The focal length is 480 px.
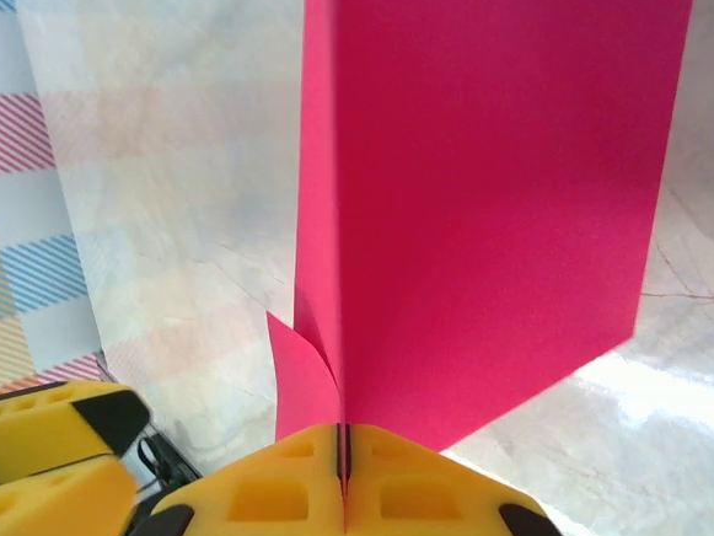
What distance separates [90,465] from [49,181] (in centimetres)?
56.5

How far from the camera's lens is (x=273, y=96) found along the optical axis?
21.3 cm

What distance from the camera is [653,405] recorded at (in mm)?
131

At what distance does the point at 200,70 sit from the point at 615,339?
23.0 cm

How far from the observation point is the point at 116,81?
1.117ft

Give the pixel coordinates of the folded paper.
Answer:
[478, 182]

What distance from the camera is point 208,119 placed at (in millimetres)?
259

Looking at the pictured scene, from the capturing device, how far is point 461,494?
0.066m

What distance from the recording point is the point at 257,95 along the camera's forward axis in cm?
22.1

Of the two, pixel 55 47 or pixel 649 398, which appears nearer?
pixel 649 398

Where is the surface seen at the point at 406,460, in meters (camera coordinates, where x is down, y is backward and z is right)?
(0.030, -0.075, 0.008)

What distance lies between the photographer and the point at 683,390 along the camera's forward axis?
0.408 ft

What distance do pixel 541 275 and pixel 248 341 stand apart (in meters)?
0.222

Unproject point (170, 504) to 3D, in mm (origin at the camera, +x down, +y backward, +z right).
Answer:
(31, -63, -25)

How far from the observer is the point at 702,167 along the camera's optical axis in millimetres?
109

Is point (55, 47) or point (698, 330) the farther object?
point (55, 47)

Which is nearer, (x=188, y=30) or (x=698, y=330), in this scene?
(x=698, y=330)

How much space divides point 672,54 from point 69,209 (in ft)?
1.976
